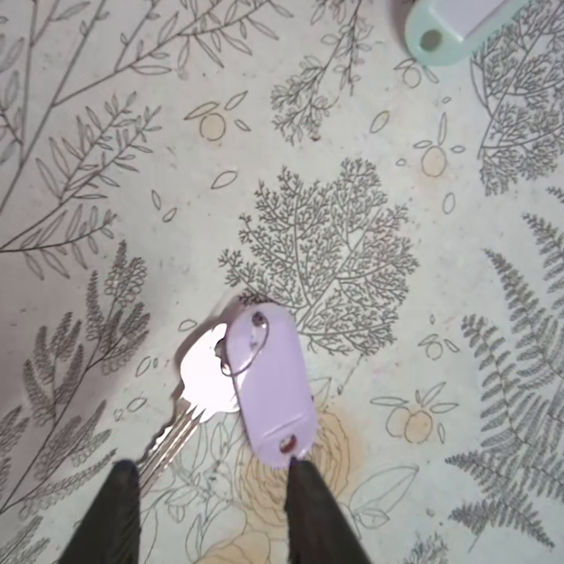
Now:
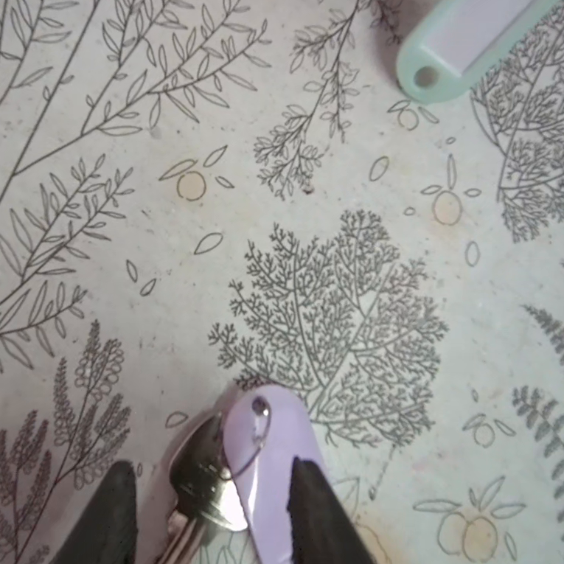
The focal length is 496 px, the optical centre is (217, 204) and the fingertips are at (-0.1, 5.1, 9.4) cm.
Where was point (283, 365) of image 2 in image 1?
[279, 287]
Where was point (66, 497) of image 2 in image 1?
[95, 380]
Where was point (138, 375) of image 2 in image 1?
[157, 288]
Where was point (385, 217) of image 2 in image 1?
[379, 166]
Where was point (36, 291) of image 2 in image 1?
[72, 212]
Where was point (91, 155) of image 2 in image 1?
[123, 92]
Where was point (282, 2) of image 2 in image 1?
out of view
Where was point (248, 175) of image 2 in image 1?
[264, 120]
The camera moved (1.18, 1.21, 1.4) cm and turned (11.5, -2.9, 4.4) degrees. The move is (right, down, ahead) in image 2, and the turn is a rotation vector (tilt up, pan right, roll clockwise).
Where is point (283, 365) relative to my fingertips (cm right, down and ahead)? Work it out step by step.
Match in image 1: (279, 287)
Lens distortion: small
With the camera's turn undone = (279, 287) rotated by (-11.5, 2.9, -4.4) degrees = (320, 389)
Disparity in x = 320 - 283 = 37 px
Pixels from centre = 320 - 217 = 103 px
Depth = (focal length × move right - pixels from centre × move ahead) / disparity = (496 × 1.18 - 103 × 1.4) / 37 = (585.28 - 144.2) / 37 = 441.08 / 37 = 11.9 cm
Right of the camera ≈ 1.6 cm
Down from the camera ≈ 3.6 cm
From the fingertips = (right, down, depth) - fingertips = (1.6, 3.6, 11.9) - (-0.1, 5.1, 9.4) = (1.7, -1.5, 2.5) cm
Would the fingertips close on that exact spot? no
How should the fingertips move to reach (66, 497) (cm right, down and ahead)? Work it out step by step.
Match in image 1: (95, 380)
Lens distortion: small
With the camera's turn undone = (95, 380) rotated by (-11.5, 2.9, -4.4) degrees = (130, 509)
Disparity in x = 130 - 66 = 64 px
Pixels from centre = 130 - 217 = -87 px
Depth = (focal length × move right - pixels from centre × move ahead) / disparity = (496 × 1.18 - (-87) × 1.4) / 64 = (585.28 - (-121.8)) / 64 = 707.08 / 64 = 11.0 cm
Right of the camera ≈ -3.3 cm
Down from the camera ≈ 6.1 cm
From the fingertips = (right, down, depth) - fingertips = (-3.3, 6.1, 11.0) - (-0.1, 5.1, 9.4) = (-3.2, 1.0, 1.6) cm
Would the fingertips close on that exact spot? maybe
